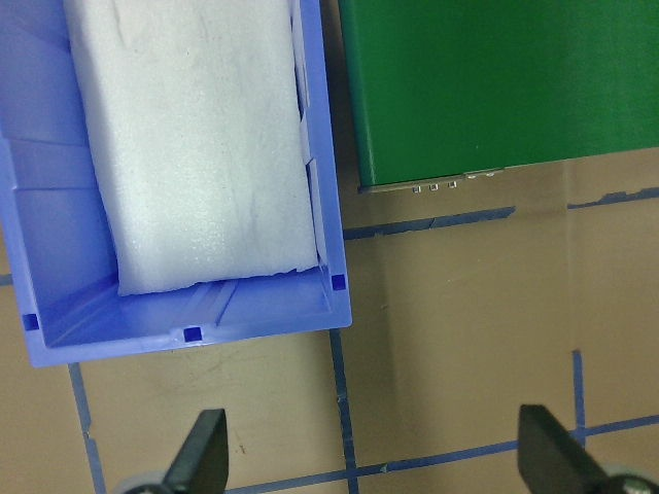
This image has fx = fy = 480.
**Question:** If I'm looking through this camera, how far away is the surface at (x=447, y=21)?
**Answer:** Estimated at 35.1 centimetres.

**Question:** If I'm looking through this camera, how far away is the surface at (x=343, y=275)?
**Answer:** Estimated at 30.2 centimetres.

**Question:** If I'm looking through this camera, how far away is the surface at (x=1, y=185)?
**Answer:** Estimated at 27.7 centimetres.

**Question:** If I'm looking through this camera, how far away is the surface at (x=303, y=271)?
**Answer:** Estimated at 41.2 centimetres.

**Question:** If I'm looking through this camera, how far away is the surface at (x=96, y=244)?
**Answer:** Estimated at 37.4 centimetres.

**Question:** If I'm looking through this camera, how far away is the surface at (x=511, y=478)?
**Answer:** Estimated at 49.2 centimetres.

